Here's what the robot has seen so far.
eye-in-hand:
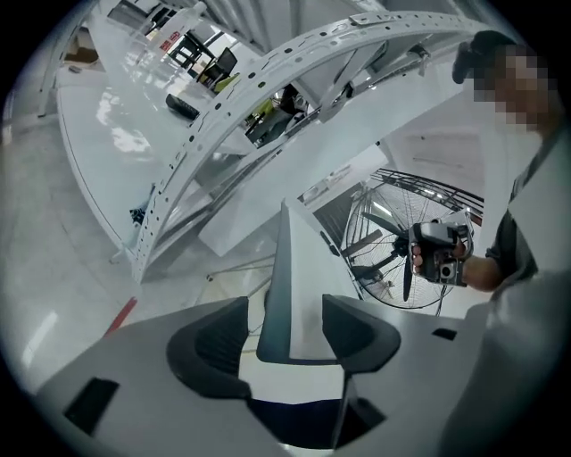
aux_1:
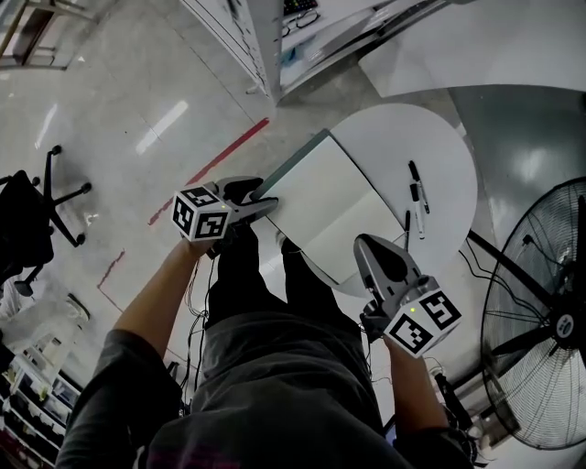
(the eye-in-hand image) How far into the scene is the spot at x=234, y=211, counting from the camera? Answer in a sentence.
The camera depth at the spot at x=234, y=211 is 68.3 centimeters.
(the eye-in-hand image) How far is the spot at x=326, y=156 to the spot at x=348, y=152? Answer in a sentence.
The Euclidean distance from the spot at x=326, y=156 to the spot at x=348, y=152 measures 10.7 centimeters.
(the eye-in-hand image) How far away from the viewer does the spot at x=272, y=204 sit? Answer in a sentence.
The spot at x=272, y=204 lies at roughly 66.6 centimeters from the camera.
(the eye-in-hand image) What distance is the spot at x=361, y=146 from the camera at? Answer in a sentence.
The spot at x=361, y=146 appears at a camera distance of 51.4 centimeters.
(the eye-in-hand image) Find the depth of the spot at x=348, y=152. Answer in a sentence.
The estimated depth of the spot at x=348, y=152 from the camera is 53.2 centimeters.
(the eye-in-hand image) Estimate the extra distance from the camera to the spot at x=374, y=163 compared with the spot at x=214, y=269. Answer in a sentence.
The depth offset of the spot at x=374, y=163 relative to the spot at x=214, y=269 is 165.2 centimeters.
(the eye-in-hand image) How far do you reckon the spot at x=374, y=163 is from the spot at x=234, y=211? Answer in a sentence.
Between the spot at x=374, y=163 and the spot at x=234, y=211, the distance is 309.1 centimeters.
